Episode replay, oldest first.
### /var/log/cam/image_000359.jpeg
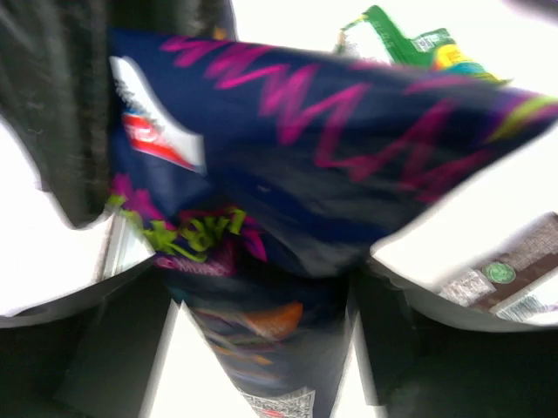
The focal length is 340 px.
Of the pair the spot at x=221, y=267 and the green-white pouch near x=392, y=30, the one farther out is the green-white pouch near x=392, y=30.
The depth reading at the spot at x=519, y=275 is 25 centimeters.
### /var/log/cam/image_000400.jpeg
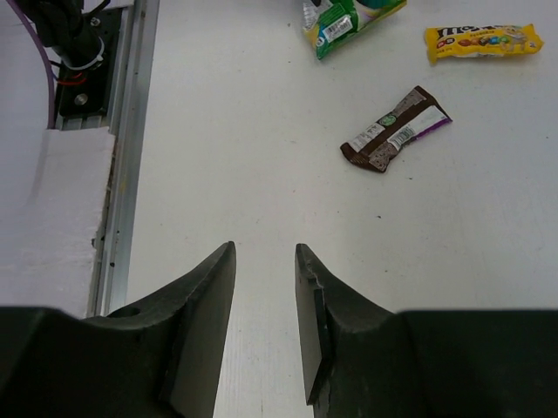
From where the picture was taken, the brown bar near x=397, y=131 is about 40 centimeters away.
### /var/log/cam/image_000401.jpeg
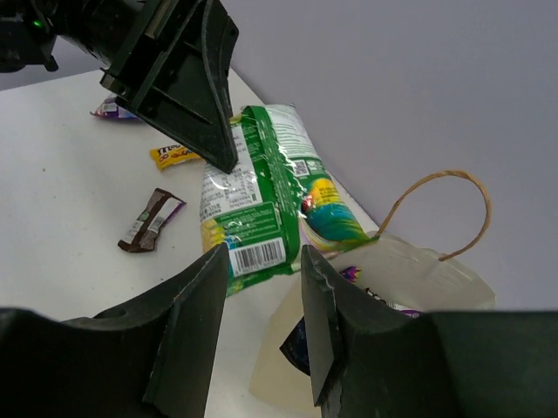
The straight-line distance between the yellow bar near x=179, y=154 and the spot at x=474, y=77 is 51 centimeters.
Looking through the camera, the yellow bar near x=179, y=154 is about 67 centimeters away.
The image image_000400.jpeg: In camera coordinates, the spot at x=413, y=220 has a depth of 38 centimeters.
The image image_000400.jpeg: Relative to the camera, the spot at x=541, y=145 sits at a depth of 39 centimeters.
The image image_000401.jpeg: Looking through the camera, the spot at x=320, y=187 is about 25 centimeters away.
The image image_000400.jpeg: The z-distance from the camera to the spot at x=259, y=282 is 38 centimeters.
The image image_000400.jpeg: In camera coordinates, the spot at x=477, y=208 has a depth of 38 centimeters.
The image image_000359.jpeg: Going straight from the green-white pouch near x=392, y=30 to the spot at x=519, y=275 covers 22 centimeters.
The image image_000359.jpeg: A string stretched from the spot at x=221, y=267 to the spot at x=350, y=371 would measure 23 centimeters.
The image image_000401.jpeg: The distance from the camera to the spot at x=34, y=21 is 26 centimeters.
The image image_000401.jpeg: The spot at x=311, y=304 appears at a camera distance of 10 centimeters.
